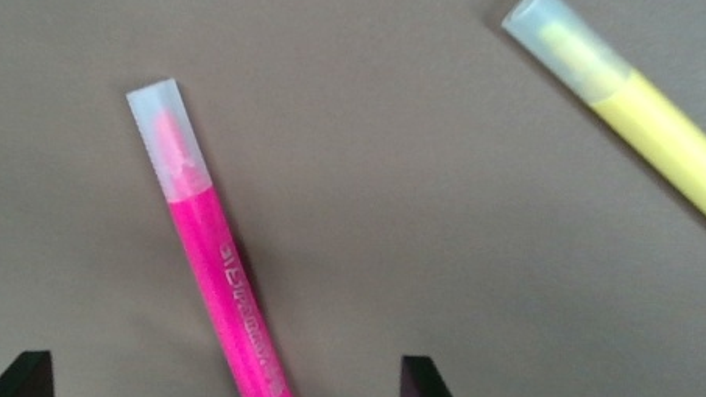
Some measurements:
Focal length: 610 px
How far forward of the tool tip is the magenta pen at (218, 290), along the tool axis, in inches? about 0.9 in
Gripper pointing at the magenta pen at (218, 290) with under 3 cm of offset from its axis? yes
